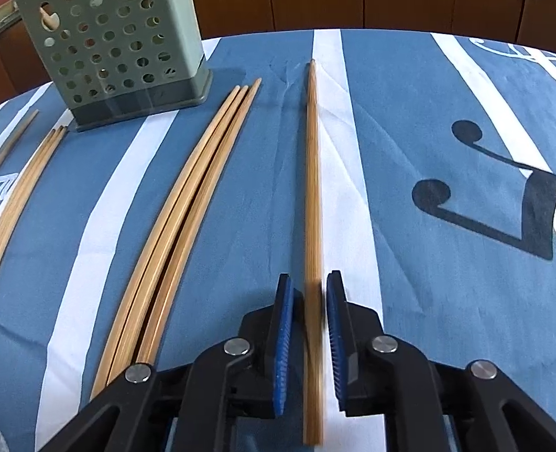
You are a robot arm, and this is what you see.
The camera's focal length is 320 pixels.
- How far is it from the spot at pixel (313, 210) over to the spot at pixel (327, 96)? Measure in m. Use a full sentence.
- The spot at pixel (313, 210) and the spot at pixel (327, 96) are 0.110 metres apart.
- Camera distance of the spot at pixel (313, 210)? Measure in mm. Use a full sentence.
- The distance between the lens and the spot at pixel (313, 210) is 156 millimetres.
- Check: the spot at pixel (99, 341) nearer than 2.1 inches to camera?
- No
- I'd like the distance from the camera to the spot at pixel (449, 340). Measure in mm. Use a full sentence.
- The camera sees the spot at pixel (449, 340) at a depth of 111 millimetres.
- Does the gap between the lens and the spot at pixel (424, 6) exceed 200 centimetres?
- No
